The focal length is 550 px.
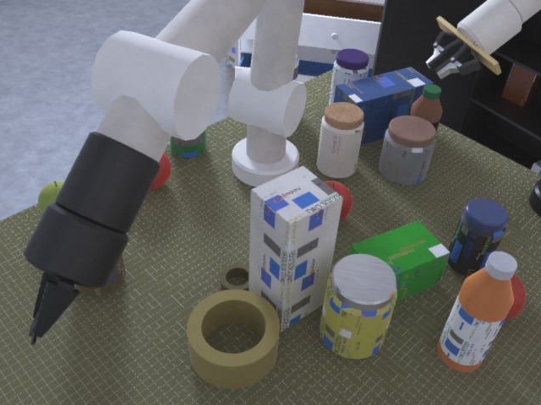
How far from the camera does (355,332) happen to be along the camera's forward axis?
0.633 m

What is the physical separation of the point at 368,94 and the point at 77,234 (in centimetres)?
62.0

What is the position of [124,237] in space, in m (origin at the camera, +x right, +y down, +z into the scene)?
(-0.140, 0.034, 0.534)

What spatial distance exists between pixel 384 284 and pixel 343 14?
2.068 metres

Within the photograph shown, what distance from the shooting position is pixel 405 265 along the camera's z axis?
2.322 feet

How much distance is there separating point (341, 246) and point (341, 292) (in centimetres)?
21.1

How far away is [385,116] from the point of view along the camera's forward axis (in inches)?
39.23

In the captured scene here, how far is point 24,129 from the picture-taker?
2540mm

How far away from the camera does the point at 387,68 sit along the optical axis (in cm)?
188.3

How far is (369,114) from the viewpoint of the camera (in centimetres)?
97.2

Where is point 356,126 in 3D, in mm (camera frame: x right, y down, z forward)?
(137, -121, 870)

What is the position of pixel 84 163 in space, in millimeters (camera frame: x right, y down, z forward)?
(-171, -36, 514)

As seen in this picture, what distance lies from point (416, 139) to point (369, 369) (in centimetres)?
38.6

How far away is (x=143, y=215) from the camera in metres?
0.853

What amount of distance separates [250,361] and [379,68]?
1464mm

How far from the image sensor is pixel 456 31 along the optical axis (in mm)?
689

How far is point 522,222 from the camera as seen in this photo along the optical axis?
87.5 centimetres

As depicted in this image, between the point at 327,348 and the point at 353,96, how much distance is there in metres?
0.462
